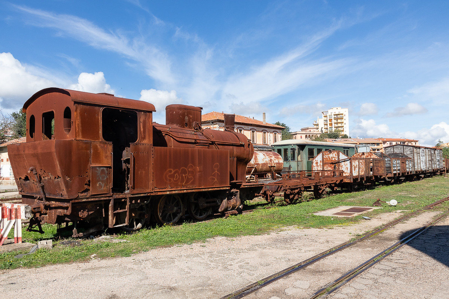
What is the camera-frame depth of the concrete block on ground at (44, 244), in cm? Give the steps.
Opposite edges: (37, 245), (52, 244)
Real span parallel to the image plane ~ 29.7 cm
Apparent span = sqrt((52 - 37)**2 + (245 - 244)**2) = 15 px
Focal length ~ 310 px
Depth = focal length * real span / apparent span = 310 * 29.7 / 15 = 613.8 cm
